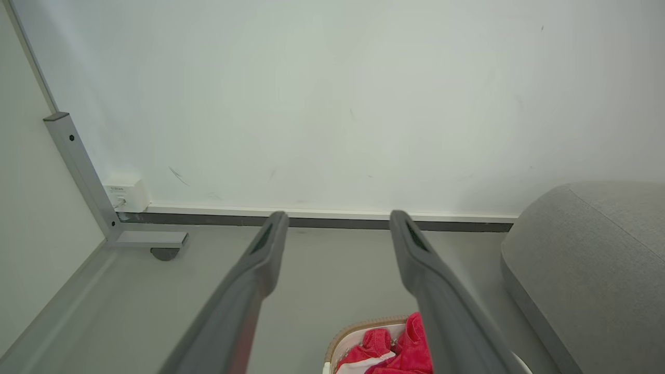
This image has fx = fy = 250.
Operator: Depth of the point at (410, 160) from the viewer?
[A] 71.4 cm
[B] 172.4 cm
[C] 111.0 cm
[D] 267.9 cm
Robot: [A] 71.4 cm
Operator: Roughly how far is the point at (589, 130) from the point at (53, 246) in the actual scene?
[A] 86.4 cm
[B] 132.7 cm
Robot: [B] 132.7 cm
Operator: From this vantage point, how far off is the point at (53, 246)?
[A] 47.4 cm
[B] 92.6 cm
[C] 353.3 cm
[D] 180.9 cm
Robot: [A] 47.4 cm
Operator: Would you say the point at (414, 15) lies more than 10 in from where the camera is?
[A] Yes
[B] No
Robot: [A] Yes
